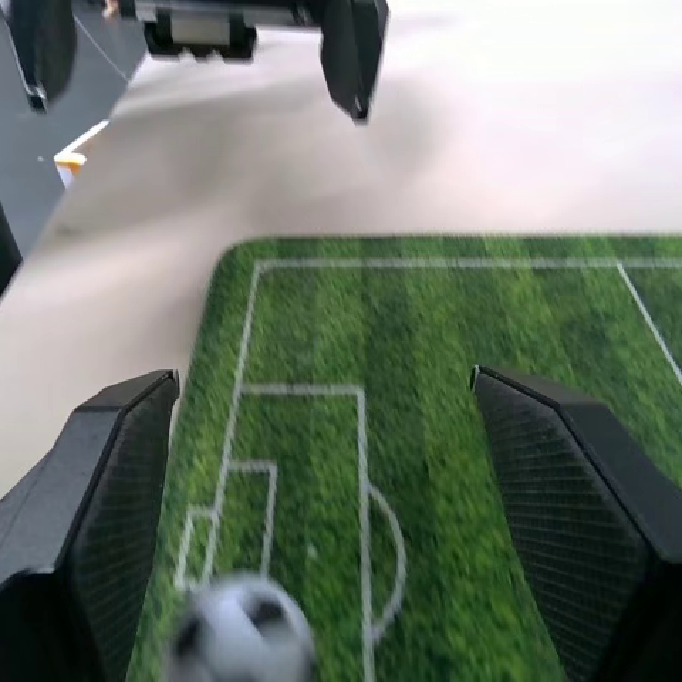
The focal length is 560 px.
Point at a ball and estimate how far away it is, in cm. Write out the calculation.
Position in the image: (242, 631)
Opposite edges: (178, 628), (310, 628)
Span in the image = 310 - 178 = 132 px
Actual span: about 2.3 cm
Distance from the camera = focal length * actual span / span in the image = 560 * 2.3 / 132 = 9.8 cm
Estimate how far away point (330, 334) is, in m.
0.15
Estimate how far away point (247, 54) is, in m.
0.20
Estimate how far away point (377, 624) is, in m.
0.10
